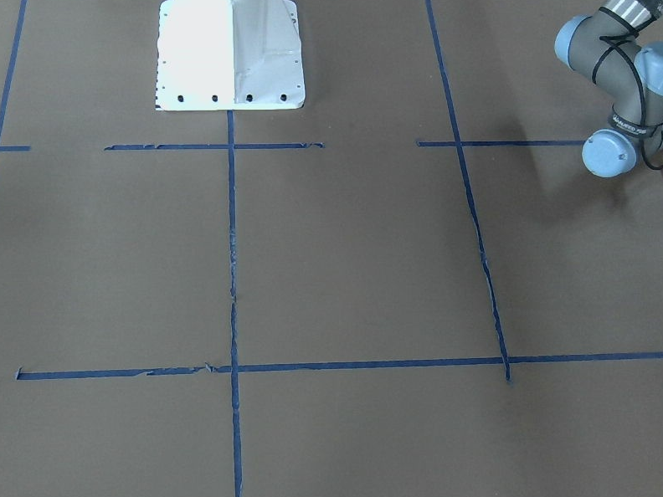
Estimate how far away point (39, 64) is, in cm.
105.8
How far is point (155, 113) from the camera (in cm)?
101.9
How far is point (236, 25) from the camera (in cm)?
93.5
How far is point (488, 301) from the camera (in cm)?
90.0
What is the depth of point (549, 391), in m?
0.842
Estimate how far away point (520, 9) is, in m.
1.172
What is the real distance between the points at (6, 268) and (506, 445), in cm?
78.0
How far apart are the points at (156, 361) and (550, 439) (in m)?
0.569
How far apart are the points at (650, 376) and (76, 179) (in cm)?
94.7
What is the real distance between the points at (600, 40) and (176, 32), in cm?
69.1
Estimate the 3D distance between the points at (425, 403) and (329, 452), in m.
0.157
